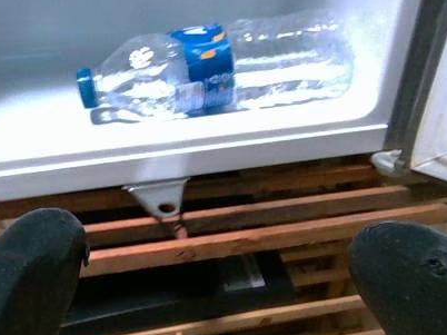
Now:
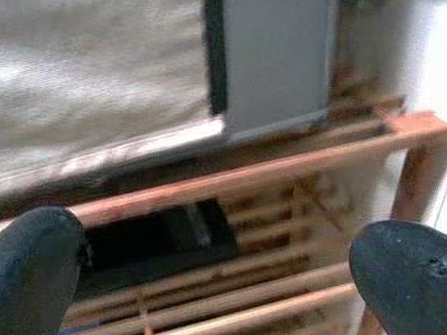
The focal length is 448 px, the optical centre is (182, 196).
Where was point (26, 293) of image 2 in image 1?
on the gripper
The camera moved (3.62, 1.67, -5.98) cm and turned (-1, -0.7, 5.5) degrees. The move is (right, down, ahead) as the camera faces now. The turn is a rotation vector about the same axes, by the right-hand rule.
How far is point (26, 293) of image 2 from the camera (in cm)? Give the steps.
Match in image 1: it moves with the camera, so can't triangulate
Depth ~ 7.3 cm
